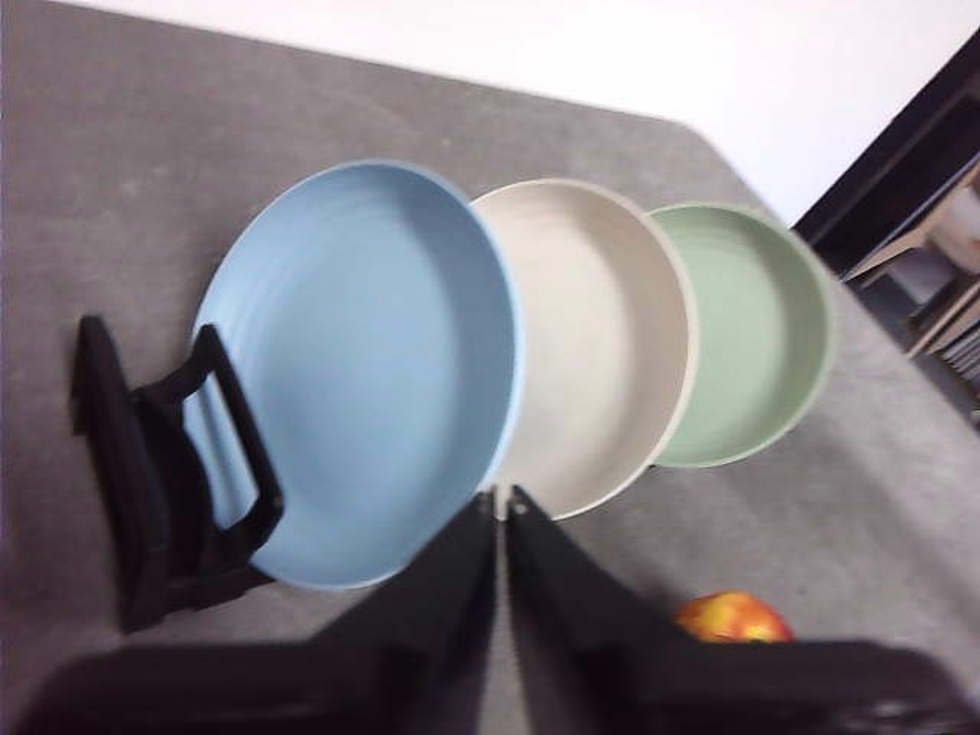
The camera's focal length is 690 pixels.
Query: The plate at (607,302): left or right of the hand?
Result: Right
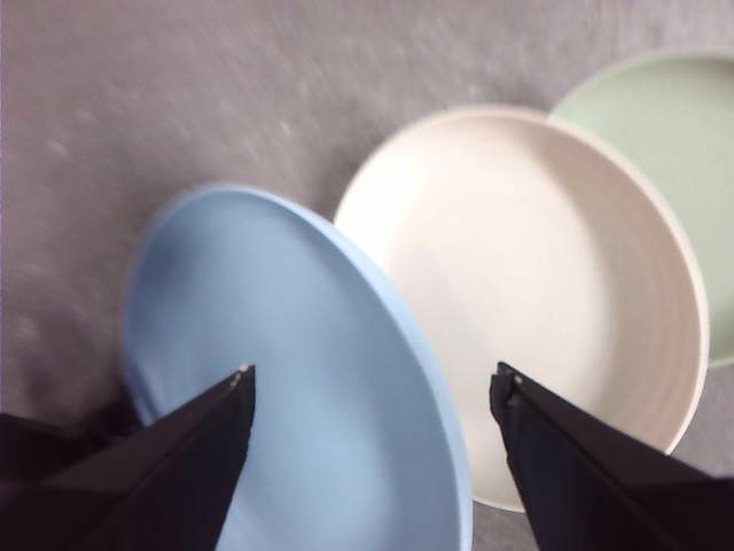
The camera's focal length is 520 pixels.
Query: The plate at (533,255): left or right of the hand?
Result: Right
